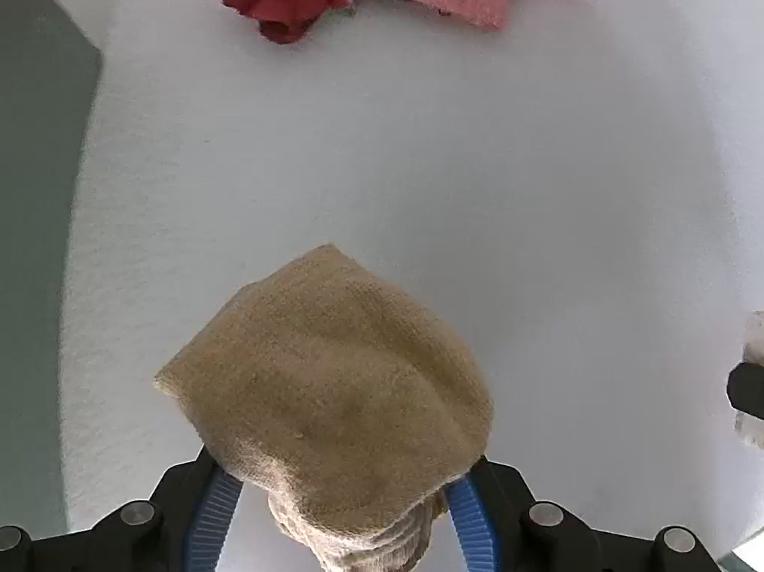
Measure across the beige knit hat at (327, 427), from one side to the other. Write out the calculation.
Real size ≈ 4.9 cm
Edges: (262, 488), (443, 322)
Apparent size = √((443 − 262)² + (488 − 322)²) = 246 px
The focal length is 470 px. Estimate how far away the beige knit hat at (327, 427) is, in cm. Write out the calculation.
Depth = focal length × real size / apparent size = 470 × 4.9 / 246 = 9.4 cm
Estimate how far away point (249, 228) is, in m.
0.16
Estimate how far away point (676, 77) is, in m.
0.17
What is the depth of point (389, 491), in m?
0.08
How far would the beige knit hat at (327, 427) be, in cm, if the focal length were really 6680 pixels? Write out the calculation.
Depth = focal length × real size / apparent size = 6680 × 4.9 / 246 = 133.1 cm
